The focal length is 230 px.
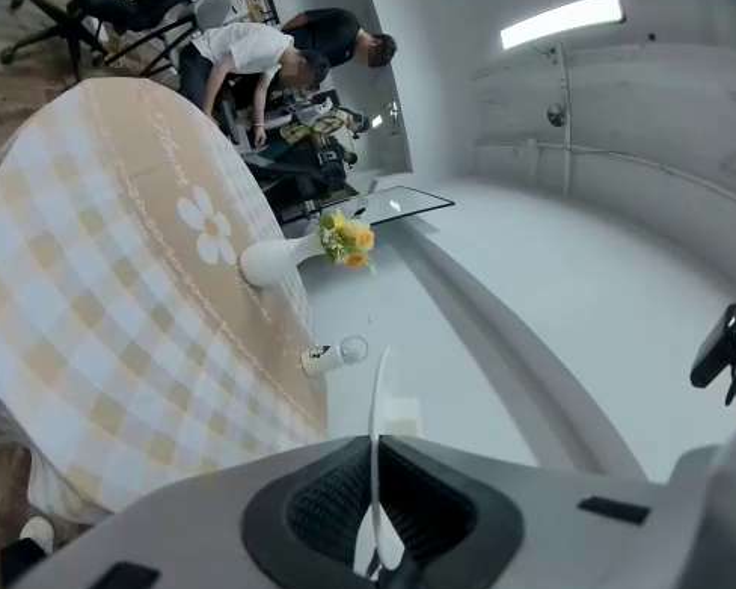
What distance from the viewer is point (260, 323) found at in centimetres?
50.8

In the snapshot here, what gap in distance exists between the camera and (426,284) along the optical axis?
1.25 m

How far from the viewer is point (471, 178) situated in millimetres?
2822

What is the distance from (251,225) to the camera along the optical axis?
25.05 inches

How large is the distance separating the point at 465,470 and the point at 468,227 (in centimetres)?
158.4

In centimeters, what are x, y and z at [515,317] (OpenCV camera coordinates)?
(50.9, 7.3, 70.5)

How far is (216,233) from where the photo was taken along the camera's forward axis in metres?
0.43

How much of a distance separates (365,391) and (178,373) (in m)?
0.65

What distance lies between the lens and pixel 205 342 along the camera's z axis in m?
0.31

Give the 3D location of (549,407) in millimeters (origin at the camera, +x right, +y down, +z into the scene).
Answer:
(560, 332, 534)

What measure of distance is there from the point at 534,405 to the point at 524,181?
262.3 centimetres

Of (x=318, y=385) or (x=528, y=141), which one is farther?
(x=528, y=141)

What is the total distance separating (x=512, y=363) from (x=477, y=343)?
154 mm

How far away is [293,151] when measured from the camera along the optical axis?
166.3cm

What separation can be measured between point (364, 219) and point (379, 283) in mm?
438

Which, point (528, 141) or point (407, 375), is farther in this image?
point (528, 141)

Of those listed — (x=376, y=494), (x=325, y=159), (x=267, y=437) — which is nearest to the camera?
(x=376, y=494)

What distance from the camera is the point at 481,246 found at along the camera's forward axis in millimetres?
1151

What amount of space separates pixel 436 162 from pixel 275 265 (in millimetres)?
3298

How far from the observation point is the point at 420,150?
2.88 meters

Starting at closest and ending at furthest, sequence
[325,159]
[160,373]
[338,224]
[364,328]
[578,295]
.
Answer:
1. [160,373]
2. [338,224]
3. [578,295]
4. [364,328]
5. [325,159]

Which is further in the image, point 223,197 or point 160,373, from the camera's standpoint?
point 223,197

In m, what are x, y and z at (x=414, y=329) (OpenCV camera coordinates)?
(0.204, 0.155, 0.984)
